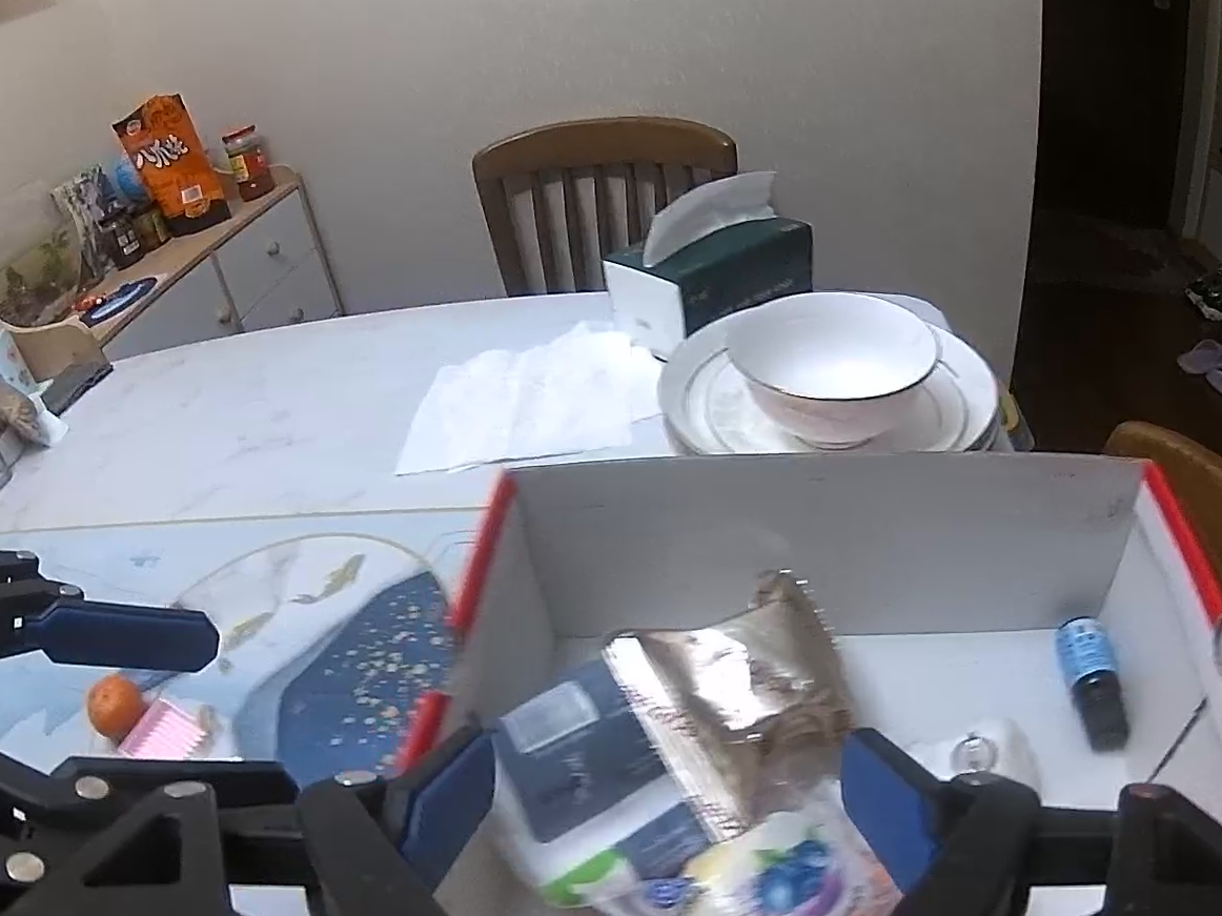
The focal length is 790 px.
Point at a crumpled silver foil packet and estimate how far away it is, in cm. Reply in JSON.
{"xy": [750, 682], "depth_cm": 28.1}
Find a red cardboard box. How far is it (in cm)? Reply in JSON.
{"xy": [815, 536], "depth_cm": 33.6}
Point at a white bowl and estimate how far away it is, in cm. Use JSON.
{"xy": [836, 367], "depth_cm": 44.2}
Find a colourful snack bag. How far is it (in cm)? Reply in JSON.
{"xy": [782, 883], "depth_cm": 24.5}
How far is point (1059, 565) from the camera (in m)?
0.331
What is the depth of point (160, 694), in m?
0.399
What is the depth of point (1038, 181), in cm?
244.9
